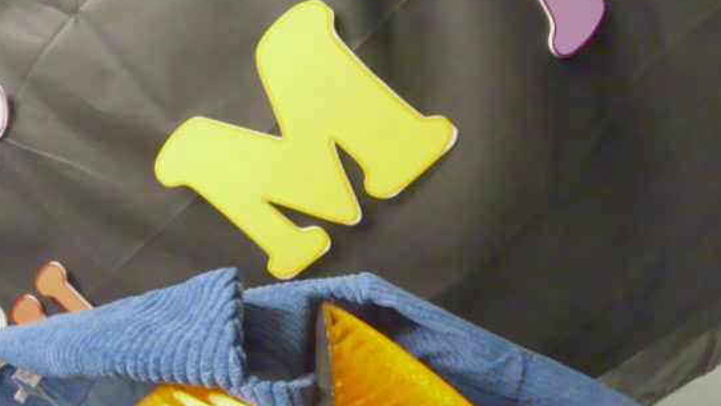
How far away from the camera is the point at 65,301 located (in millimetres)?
626

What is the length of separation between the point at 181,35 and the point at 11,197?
461mm

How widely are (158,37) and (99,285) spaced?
0.480 metres

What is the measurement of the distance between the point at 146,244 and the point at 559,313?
2.352 feet

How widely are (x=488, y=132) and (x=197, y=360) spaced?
0.504 meters

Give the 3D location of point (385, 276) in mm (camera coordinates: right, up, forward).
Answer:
(38, -122, 618)

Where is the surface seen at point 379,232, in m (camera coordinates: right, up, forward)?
(0.027, -0.046, 0.588)

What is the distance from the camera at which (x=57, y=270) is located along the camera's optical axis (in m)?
0.608

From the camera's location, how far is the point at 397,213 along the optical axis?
22.72 inches

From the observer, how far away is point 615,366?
842 millimetres

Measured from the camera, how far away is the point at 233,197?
557mm

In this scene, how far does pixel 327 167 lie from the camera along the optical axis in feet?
1.775

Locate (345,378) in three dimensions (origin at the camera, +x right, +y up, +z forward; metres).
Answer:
(-0.002, -0.056, 0.110)

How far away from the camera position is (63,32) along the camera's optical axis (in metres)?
0.488

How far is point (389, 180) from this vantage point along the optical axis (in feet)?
1.813

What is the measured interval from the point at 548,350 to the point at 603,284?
0.596ft

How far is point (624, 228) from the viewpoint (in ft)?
2.122

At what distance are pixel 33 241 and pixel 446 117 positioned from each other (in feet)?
2.351
